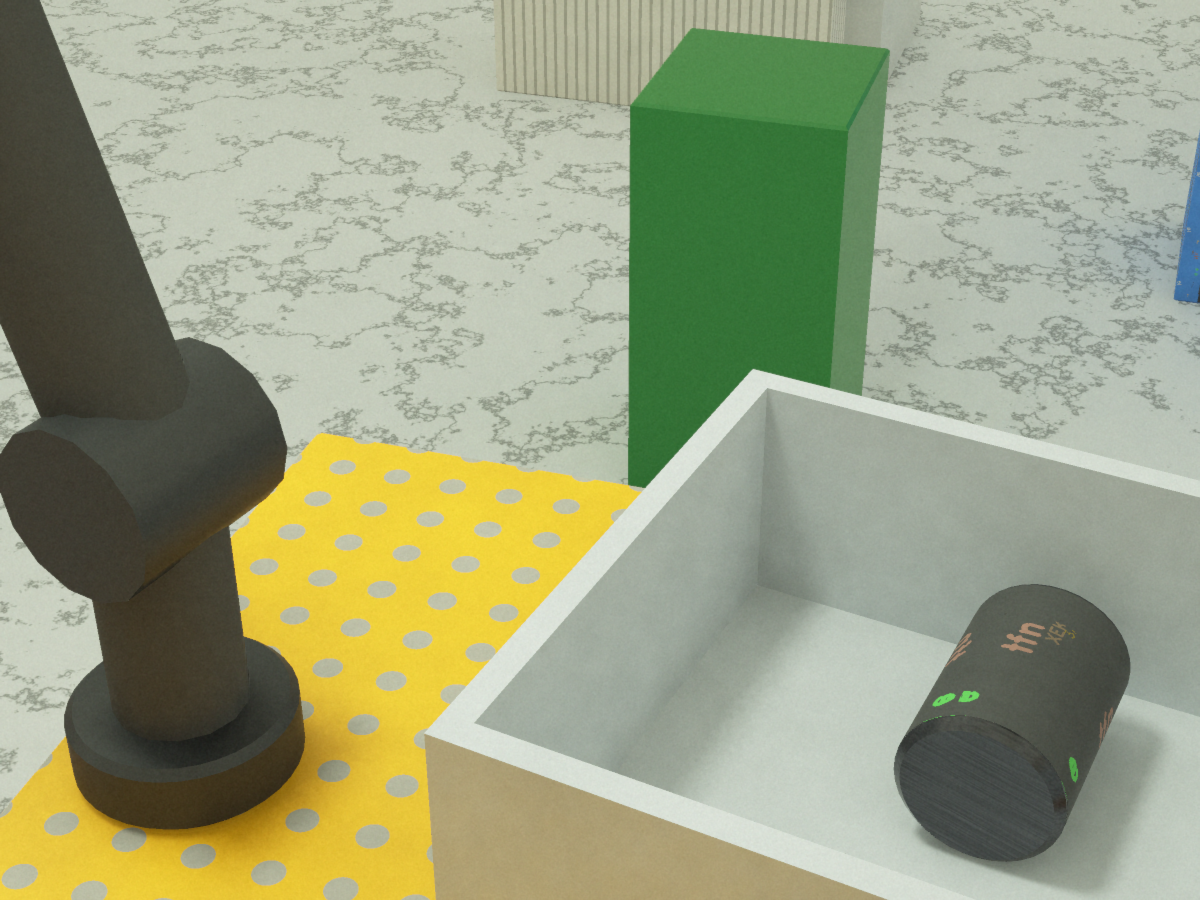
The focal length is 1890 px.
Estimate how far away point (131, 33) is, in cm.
406.2
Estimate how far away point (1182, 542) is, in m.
0.838
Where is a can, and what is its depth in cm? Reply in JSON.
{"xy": [1013, 723], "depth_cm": 76.5}
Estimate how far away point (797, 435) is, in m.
0.909
